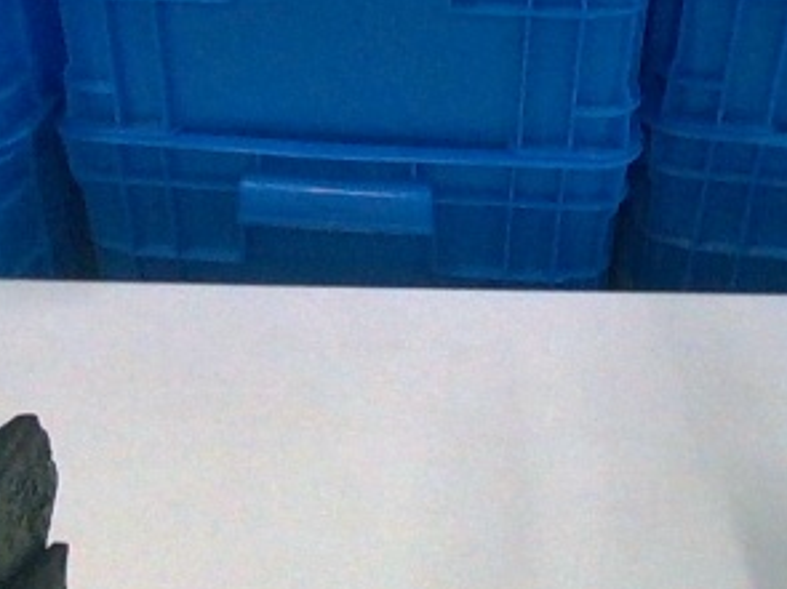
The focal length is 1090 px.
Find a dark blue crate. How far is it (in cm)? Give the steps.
Pixel: (238, 211)
Edge pixels: (86, 200), (611, 225)
Size in pixels = √((611 - 86)² + (225 - 200)²) = 526 px
Physical size ≈ 29.6 cm
Depth = focal length · physical size / size in pixels = 1090 · 29.6 / 526 = 61.3 cm
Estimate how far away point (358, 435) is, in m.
0.470
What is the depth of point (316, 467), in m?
0.454
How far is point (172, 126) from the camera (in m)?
0.587
